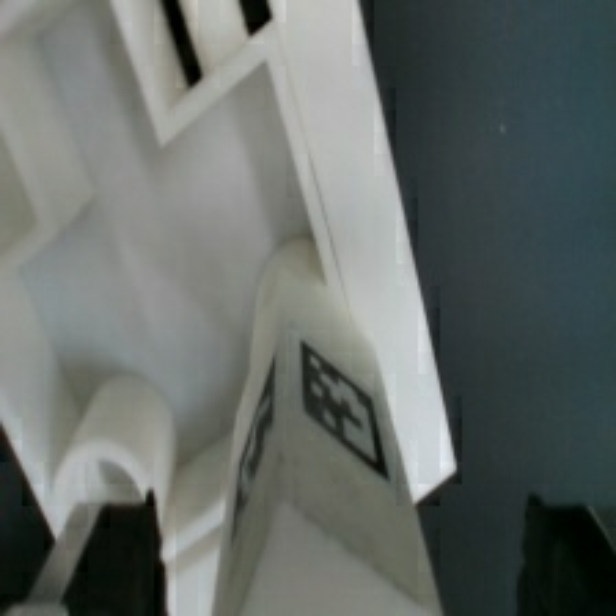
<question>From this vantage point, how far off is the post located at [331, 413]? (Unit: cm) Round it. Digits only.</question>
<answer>9</answer>
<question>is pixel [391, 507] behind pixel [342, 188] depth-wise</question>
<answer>No</answer>
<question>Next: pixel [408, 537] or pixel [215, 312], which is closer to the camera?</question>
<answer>pixel [408, 537]</answer>
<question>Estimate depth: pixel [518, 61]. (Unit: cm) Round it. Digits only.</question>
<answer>14</answer>
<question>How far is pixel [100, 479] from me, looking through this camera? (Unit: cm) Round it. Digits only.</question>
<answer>16</answer>
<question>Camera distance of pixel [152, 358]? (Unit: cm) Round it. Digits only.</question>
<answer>16</answer>
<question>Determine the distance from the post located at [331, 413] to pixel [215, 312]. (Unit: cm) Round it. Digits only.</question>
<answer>8</answer>
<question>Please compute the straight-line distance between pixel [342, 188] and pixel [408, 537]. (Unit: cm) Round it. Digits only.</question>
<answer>6</answer>
